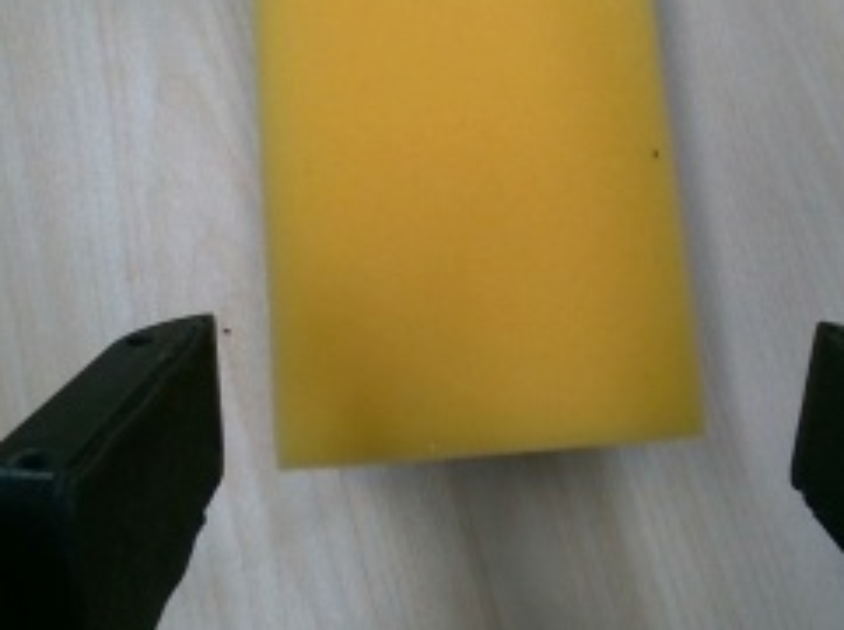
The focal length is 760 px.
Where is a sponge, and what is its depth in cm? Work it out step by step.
Location: (474, 159)
Edge pixels: (265, 176), (671, 152)
Size in the image = sqrt((671 - 265)^2 + (176 - 152)^2) = 407 px
True size: about 6.8 cm
Depth = focal length * true size / size in the image = 760 * 6.8 / 407 = 12.7 cm
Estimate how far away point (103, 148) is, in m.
0.166
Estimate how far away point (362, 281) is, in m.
0.124
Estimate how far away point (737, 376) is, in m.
0.153
